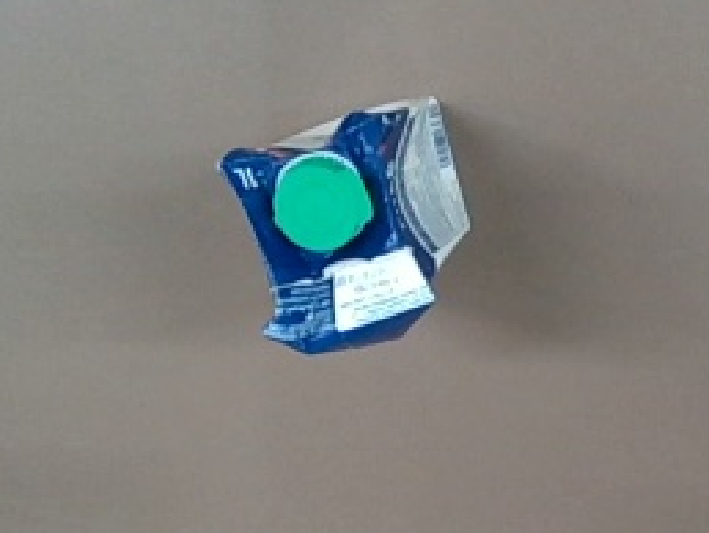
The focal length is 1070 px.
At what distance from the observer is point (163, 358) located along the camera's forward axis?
0.601 meters

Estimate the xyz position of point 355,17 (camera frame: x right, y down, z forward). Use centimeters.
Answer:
(0.3, -12.4, 55.4)

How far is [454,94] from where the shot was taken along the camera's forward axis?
0.553 metres

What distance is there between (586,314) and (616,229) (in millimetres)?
48

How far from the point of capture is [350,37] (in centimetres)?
55.6

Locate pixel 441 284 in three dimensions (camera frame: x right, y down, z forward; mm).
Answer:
(47, 10, 570)

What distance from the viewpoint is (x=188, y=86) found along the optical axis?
1.879ft

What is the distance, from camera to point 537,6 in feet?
1.767

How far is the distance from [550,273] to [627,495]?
0.134m

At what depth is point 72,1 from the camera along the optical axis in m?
0.574

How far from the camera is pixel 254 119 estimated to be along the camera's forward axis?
571 mm

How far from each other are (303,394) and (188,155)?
0.140 metres

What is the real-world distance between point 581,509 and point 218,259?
0.794 ft

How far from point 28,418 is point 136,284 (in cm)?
10.2

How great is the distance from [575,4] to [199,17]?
190mm

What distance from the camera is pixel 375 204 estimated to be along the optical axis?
1.221ft

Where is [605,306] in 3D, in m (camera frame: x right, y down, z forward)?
(0.135, 0.021, 0.559)

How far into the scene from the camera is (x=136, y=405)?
0.608 m
